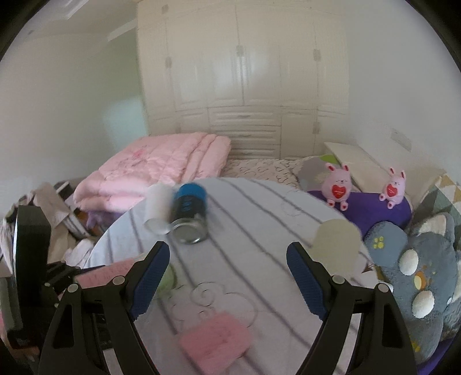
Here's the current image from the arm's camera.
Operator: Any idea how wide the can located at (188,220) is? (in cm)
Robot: That'd be about 6.0 cm.
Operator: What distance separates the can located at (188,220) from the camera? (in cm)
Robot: Approximately 27.7 cm.
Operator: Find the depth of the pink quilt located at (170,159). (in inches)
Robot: The camera is 41.7 in from the pink quilt located at (170,159).
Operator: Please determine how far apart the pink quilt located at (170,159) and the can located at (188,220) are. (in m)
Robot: 0.880 m
